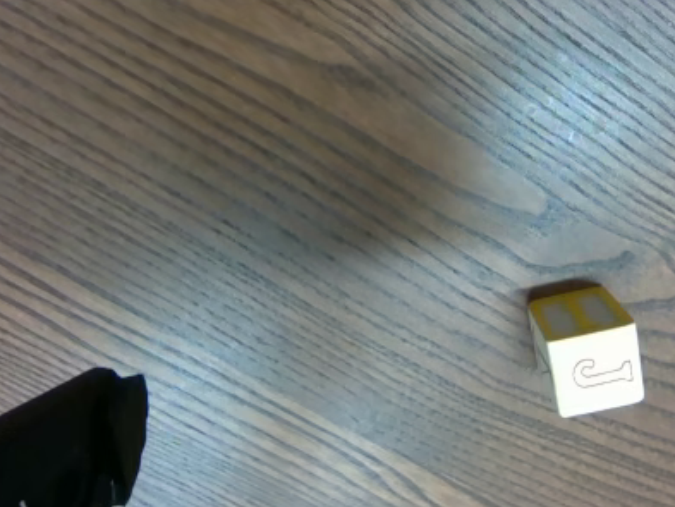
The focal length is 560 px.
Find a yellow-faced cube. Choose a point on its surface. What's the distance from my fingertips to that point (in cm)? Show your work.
Where the fingertips would meet: pixel (397, 403), depth ≈ 9.5 cm
Yellow-faced cube: pixel (586, 349), depth ≈ 18.1 cm
Forward = object depth − fingertip depth = 18.1 − 9.5 = 8.6 cm
Right of the fingertips ≈ 6.1 cm
Down from the fingertips ≈ 1.3 cm
Total distance = √(forward² + right² + down²) = √(8.6² + 6.1² + 1.3²) = 10.6 cm
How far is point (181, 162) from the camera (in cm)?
19.2
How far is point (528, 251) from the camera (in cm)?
20.4
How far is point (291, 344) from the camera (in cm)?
21.3
